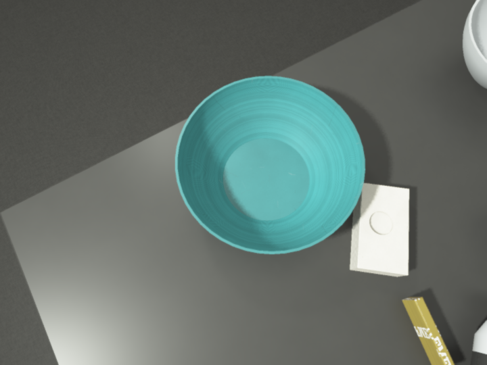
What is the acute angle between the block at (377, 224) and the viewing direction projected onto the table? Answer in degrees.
9

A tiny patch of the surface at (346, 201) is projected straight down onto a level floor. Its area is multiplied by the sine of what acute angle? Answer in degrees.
24

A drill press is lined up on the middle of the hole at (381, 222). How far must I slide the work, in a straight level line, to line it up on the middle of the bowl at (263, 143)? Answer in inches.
4

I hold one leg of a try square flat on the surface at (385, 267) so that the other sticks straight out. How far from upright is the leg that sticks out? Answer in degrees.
1

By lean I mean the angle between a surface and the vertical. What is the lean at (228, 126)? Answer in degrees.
38

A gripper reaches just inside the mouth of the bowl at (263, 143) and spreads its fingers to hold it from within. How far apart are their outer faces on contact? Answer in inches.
6

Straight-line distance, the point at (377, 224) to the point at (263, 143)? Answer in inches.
5

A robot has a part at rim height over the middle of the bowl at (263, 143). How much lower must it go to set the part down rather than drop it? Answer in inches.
2

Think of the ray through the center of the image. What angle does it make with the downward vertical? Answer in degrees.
17

